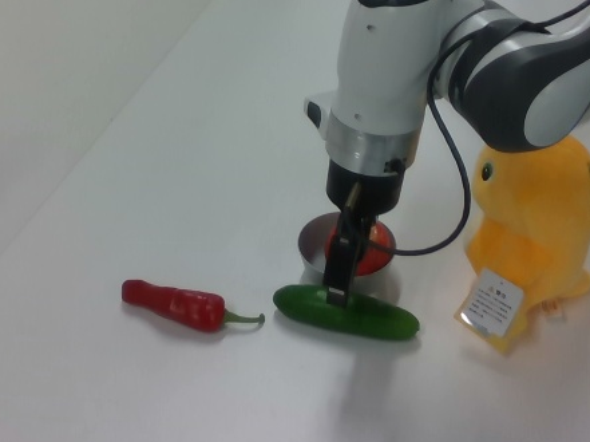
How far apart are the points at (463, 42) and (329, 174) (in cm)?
18.3
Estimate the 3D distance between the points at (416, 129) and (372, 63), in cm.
8.9
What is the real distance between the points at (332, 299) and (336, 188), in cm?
12.6
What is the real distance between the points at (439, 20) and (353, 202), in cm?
19.8
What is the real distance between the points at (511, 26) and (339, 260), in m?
0.27
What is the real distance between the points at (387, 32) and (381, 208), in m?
0.19
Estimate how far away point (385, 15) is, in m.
0.67
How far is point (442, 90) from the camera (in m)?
0.74
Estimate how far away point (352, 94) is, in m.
0.72
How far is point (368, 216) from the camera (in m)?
0.80
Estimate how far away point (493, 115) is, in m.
0.67
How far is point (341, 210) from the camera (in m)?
0.80
